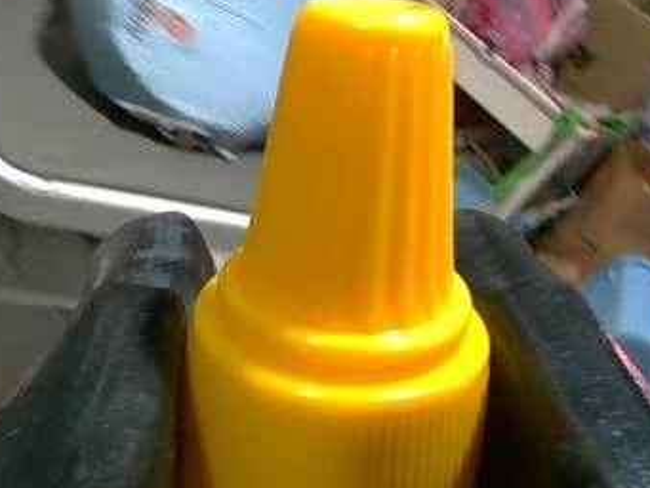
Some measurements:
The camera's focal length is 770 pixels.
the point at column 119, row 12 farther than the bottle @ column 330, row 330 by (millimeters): 577
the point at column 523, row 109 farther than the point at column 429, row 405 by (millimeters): 1369
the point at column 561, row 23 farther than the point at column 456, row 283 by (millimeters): 1347
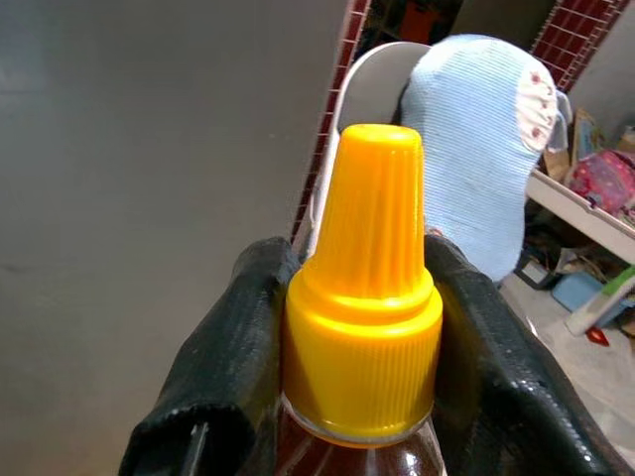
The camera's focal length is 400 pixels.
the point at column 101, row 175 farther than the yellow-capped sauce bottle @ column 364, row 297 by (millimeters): 180
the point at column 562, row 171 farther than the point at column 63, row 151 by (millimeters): 1144
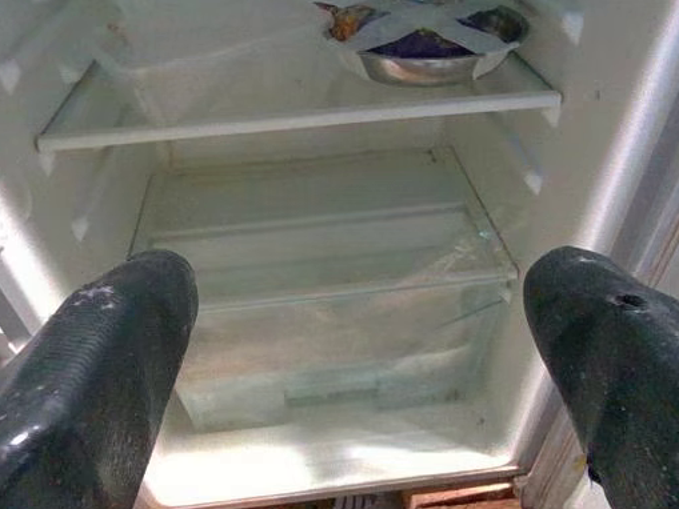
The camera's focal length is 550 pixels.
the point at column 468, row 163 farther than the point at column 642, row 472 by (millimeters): 537
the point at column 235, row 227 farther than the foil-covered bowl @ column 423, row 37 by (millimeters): 200
